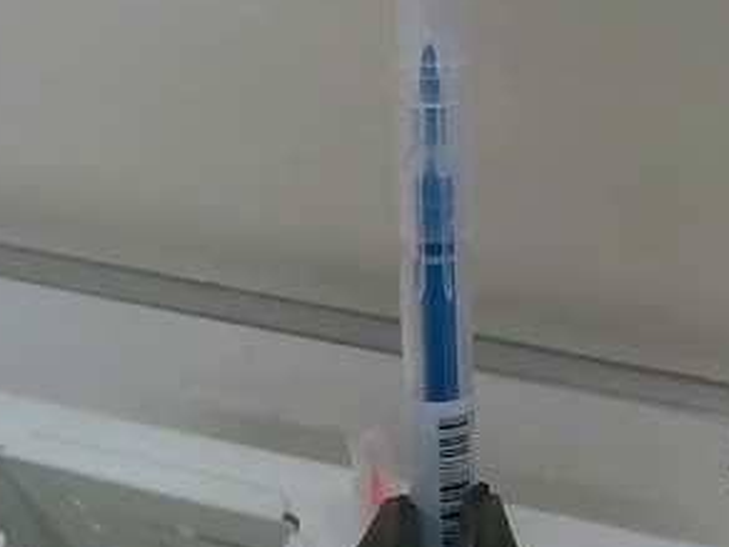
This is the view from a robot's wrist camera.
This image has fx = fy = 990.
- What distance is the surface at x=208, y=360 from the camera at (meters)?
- 0.415 meters
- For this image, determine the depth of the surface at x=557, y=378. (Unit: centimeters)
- 39.5 centimeters
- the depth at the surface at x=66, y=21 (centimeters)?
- 37.2 centimeters
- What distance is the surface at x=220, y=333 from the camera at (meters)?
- 0.425 meters
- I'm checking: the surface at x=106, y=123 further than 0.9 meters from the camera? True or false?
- false
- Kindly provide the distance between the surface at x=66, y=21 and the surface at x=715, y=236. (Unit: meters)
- 0.239 meters
